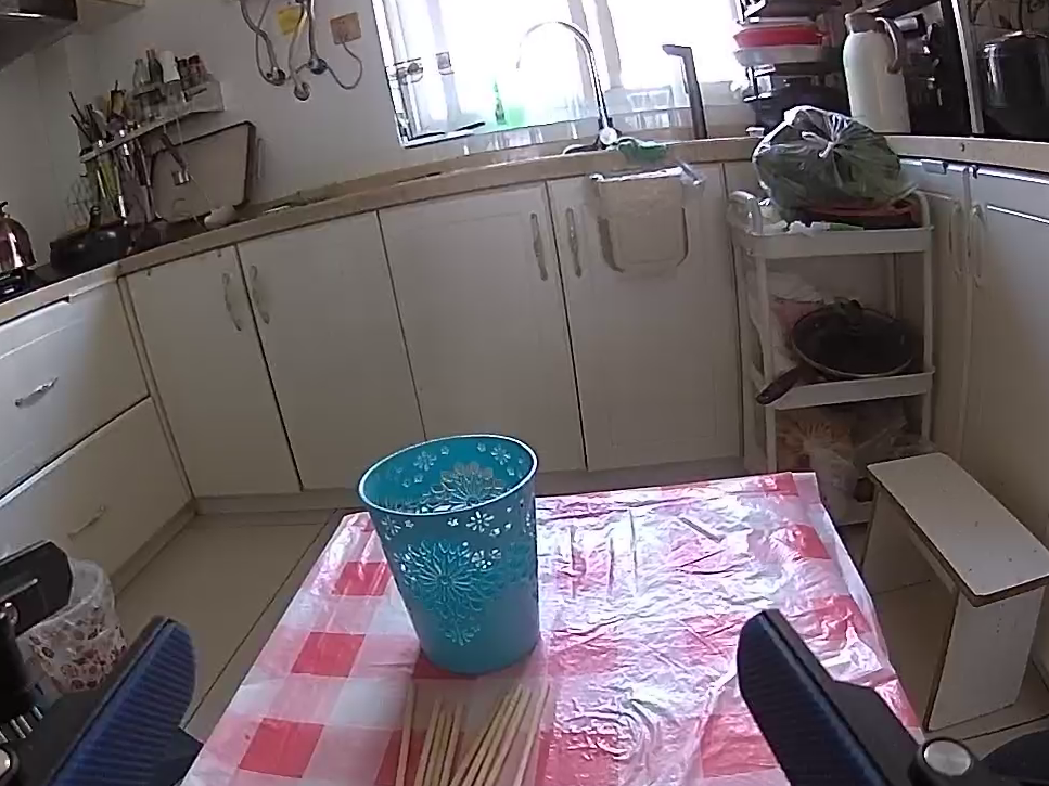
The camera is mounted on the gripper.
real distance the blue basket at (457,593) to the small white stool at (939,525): 74.7 cm
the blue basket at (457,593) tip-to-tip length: 19.0 cm
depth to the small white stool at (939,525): 77.4 cm
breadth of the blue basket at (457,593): 11.0 cm
